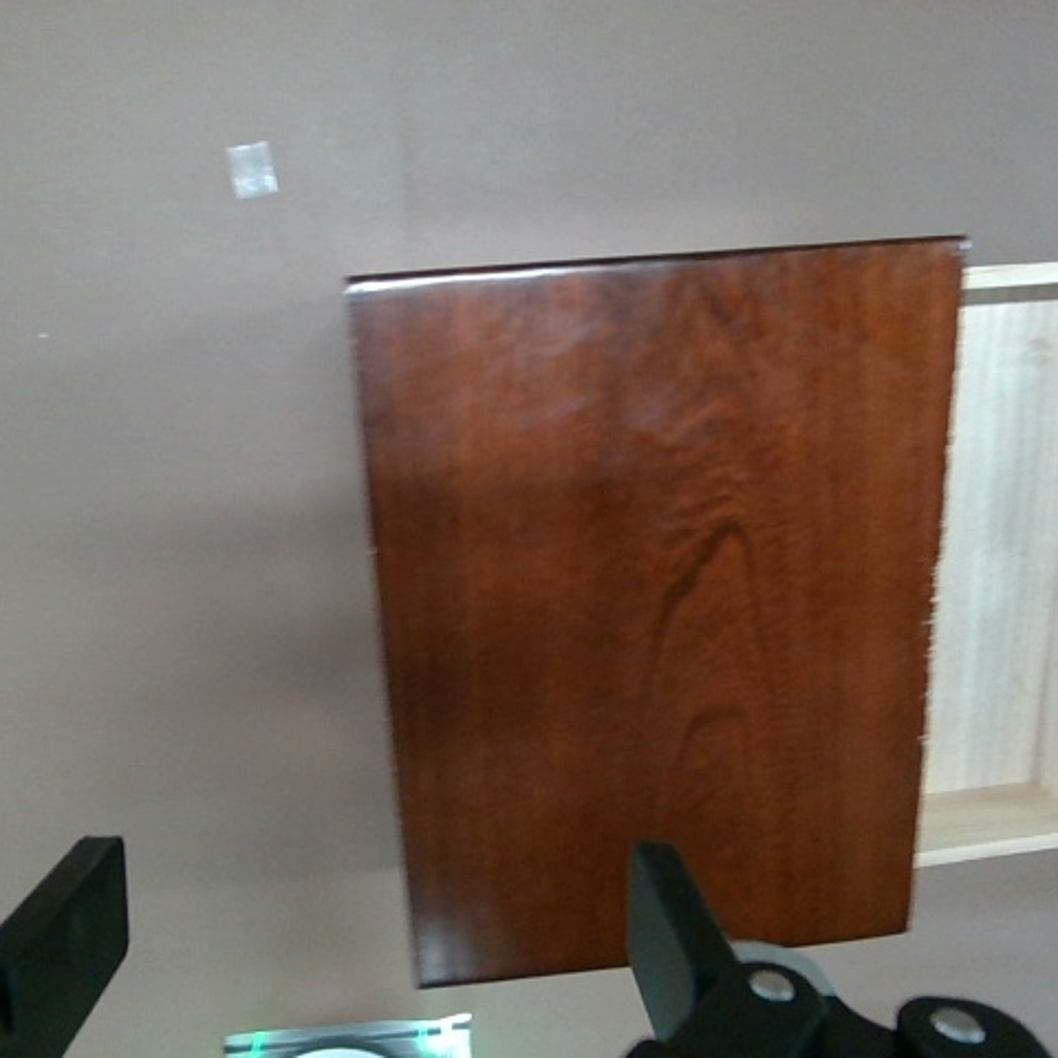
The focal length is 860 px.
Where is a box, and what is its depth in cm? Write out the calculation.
Position in the image: (662, 596)
Edges: (381, 632), (931, 594)
Size in pixels = sqrt((931 - 381)^2 + (632 - 594)^2) = 551 px
True size: about 25.1 cm
Distance = focal length * true size / size in pixels = 860 * 25.1 / 551 = 39.2 cm
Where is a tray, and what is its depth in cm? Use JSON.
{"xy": [1023, 549], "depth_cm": 48.6}
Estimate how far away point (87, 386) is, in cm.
54.3
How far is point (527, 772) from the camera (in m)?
0.40
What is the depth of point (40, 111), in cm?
50.2
